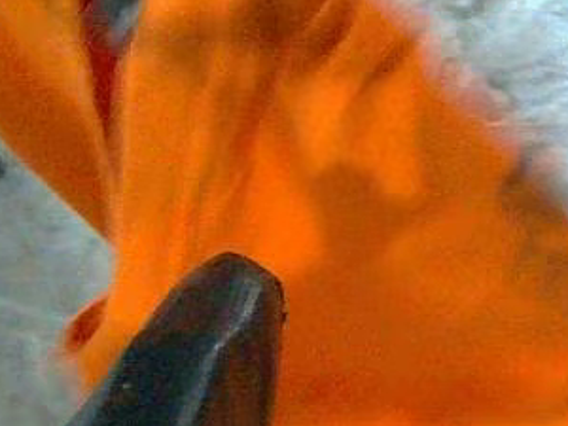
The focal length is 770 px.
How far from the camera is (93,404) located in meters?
0.070

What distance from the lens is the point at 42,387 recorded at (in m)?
0.920

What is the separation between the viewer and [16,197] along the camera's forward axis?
1038 mm

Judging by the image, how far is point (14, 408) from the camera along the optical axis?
0.906m

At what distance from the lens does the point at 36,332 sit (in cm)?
95.2

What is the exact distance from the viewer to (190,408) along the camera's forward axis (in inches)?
2.59
